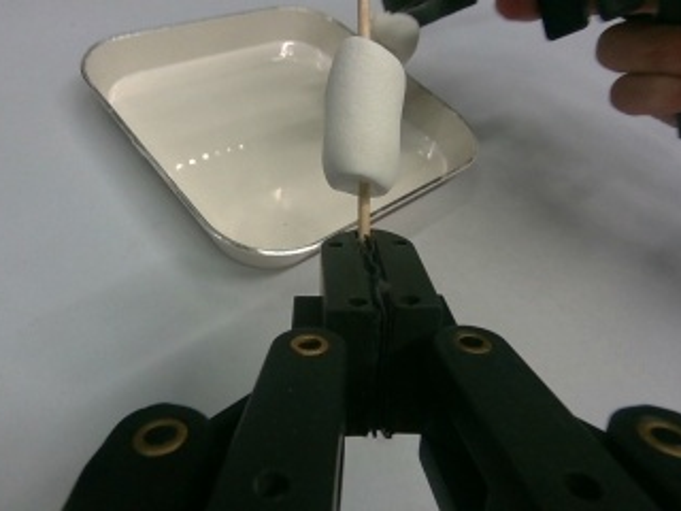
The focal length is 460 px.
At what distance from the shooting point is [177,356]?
0.493ft

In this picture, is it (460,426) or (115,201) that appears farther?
(115,201)

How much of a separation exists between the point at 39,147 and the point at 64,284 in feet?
0.238

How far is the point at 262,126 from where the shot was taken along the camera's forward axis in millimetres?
228

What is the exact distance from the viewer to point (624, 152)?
0.295m

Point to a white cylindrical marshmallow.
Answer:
(362, 118)

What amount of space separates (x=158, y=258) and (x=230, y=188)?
0.046 meters

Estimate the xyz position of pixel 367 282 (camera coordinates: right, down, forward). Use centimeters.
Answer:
(0.5, 0.5, 8.7)

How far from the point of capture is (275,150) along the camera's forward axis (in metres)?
0.220

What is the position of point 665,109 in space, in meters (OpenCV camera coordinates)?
(0.134, -0.060, 0.196)

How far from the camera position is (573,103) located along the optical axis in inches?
12.60

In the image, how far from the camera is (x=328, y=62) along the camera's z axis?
27.7 centimetres

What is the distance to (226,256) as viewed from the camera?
179 millimetres

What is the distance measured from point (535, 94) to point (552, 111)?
18mm

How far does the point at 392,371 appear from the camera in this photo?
7.9cm

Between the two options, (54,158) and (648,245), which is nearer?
(54,158)

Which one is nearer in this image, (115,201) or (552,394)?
(552,394)

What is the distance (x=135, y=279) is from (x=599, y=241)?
217 millimetres

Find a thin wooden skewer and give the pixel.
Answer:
(362, 211)
